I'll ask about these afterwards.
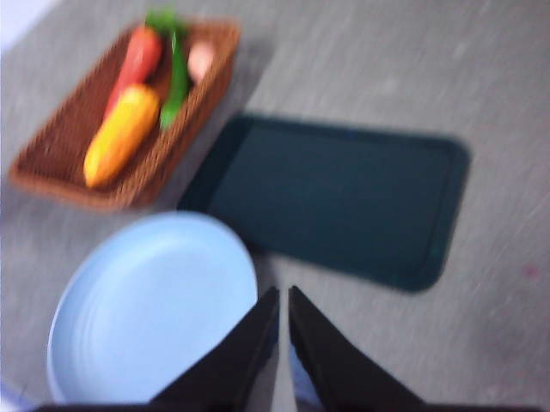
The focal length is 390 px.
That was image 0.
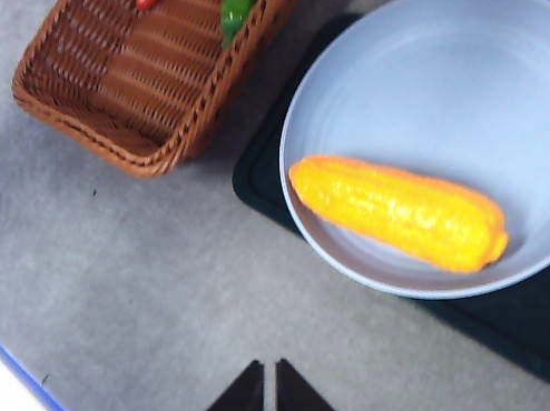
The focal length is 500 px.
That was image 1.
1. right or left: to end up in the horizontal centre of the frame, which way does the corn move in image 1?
left
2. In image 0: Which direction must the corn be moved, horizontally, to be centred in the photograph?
right
